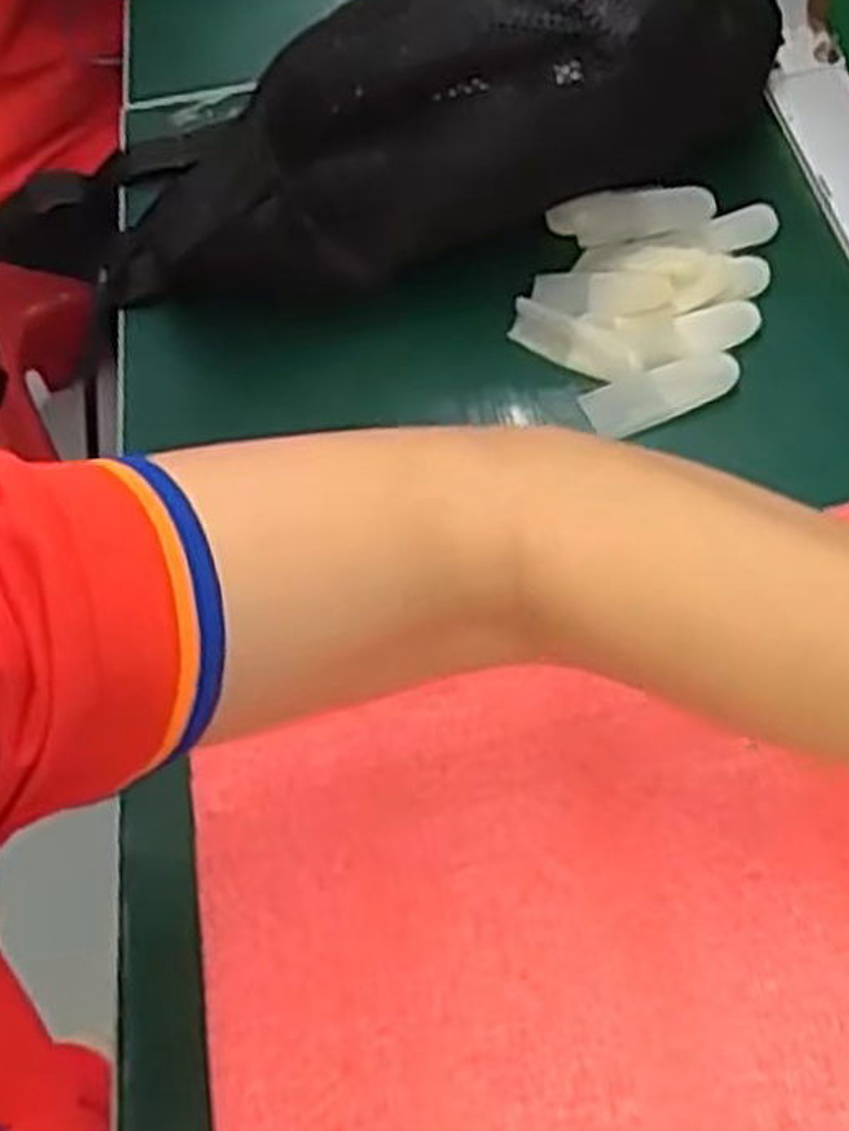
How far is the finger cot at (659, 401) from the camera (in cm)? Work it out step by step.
Opposite edges: (587, 421), (739, 368)
Real size ~ 6.1 cm
Size in the image = sqrt((739 - 587)**2 + (421 - 368)**2) = 161 px
Focal length ~ 1210 px
Depth = focal length * real size / size in the image = 1210 * 6.1 / 161 = 45.8 cm
